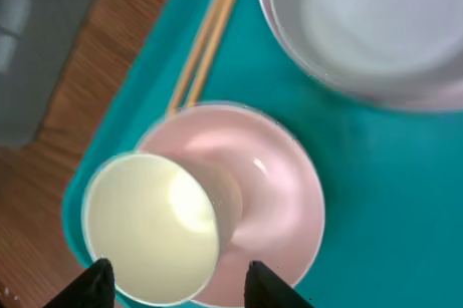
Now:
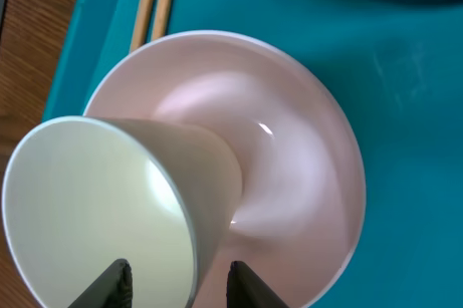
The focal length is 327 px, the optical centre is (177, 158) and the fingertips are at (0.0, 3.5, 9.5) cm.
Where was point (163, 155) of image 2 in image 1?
[204, 185]
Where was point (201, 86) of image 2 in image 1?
[221, 135]
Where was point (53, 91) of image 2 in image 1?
[107, 118]
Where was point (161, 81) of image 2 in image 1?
[195, 128]
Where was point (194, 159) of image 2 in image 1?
[215, 187]
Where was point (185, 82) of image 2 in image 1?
[208, 131]
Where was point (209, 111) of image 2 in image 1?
[223, 153]
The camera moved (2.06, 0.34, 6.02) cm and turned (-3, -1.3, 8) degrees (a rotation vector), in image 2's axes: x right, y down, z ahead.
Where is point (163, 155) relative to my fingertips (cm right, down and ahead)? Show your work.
Same point in image 1: (204, 185)
Lens distortion: small
Without the rotation = (204, 185) rotated by (3, 1.3, -8) degrees = (214, 163)
Parallax in x = 214 - 163 = 51 px
Pixels from centre = 214 - 177 = 37 px
Depth = (focal length × move right - pixels from centre × move ahead) / parallax = (327 × 2.06 - 37 × 6.02) / 51 = (673.62 - 222.74) / 51 = 450.88 / 51 = 8.8 cm
Right of the camera = (x - centre x) × depth / focal length = (163 - 177) × 8.8 / 327 = -0.4 cm
Down from the camera = (y - centre y) × depth / focal length = (155 - 158) × 8.8 / 327 = -0.1 cm
Offset = (right, down, depth) - fingertips = (-0.4, -0.1, 8.8) - (0.0, 3.5, 9.5) = (-0.4, -3.6, -0.7) cm
Is that point where the fingertips would close? no
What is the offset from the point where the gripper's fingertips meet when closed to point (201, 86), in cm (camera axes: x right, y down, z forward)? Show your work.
Same point in image 1: (221, 135)
Lens distortion: small
Without the rotation = (221, 135) rotated by (3, 1.3, -8) degrees = (224, 111)
Parallax in y = 111 - 86 = 25 px
Pixels from centre = 111 - 158 = -47 px
Depth = (focal length × move down - pixels from centre × move ahead) / parallax = (327 × 0.34 - (-47) × 6.02) / 25 = (111.18 - (-282.94)) / 25 = 394.12 / 25 = 15.8 cm
Right of the camera = (x - centre x) × depth / focal length = (201 - 177) × 15.8 / 327 = 1.2 cm
Down from the camera = (y - centre y) × depth / focal length = (86 - 158) × 15.8 / 327 = -3.5 cm
Offset = (right, down, depth) - fingertips = (1.2, -3.5, 15.8) - (0.0, 3.5, 9.5) = (1.2, -7.0, 6.3) cm
Is that point where the fingertips would close? no
